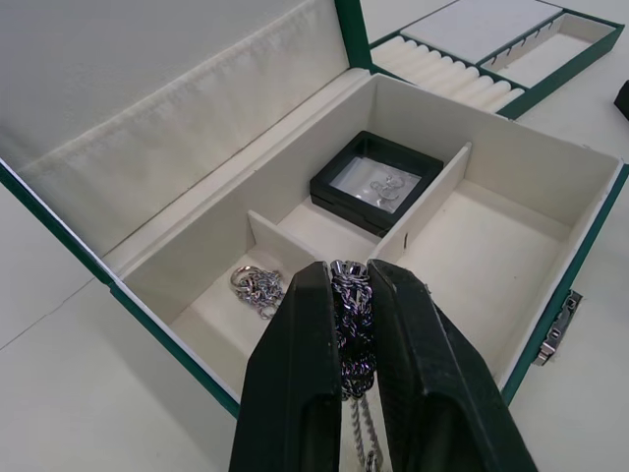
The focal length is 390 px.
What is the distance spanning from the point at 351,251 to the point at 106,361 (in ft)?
0.568

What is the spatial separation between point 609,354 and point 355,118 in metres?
0.219

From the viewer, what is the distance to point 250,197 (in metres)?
0.241

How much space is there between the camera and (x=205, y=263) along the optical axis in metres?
0.236

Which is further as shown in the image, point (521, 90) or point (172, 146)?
point (521, 90)

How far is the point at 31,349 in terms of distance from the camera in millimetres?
252

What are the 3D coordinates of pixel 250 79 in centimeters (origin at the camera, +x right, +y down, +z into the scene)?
(-4.1, -9.7, 24.2)

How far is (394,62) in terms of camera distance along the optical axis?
383 mm

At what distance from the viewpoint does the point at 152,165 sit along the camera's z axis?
211 mm

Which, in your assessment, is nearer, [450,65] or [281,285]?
[281,285]

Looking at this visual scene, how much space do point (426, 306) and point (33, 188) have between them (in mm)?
182

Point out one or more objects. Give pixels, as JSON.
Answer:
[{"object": "chain", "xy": [351, 324]}]

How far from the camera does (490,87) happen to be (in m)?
0.337

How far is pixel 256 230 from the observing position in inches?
9.83

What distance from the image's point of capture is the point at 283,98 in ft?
0.876

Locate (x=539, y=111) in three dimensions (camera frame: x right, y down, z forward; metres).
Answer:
(0.197, -0.109, 0.342)

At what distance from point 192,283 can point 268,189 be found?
0.076 m
